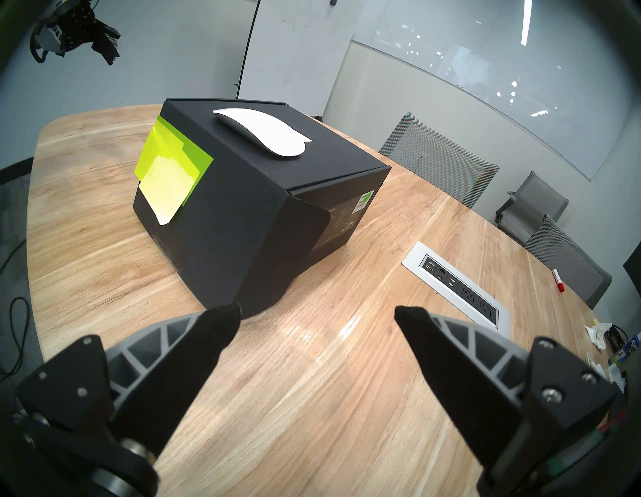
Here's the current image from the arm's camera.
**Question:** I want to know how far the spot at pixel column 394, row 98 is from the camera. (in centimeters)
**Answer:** approx. 237.4 cm

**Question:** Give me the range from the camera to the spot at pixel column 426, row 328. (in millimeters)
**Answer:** approx. 84 mm

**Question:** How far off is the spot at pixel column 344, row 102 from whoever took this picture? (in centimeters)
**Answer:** approx. 268.4 cm

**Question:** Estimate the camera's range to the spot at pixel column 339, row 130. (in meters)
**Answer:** approx. 2.838 m

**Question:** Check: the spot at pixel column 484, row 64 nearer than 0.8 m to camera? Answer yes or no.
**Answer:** no

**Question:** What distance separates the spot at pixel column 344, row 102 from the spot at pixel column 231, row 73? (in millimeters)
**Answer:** approx. 1317 mm

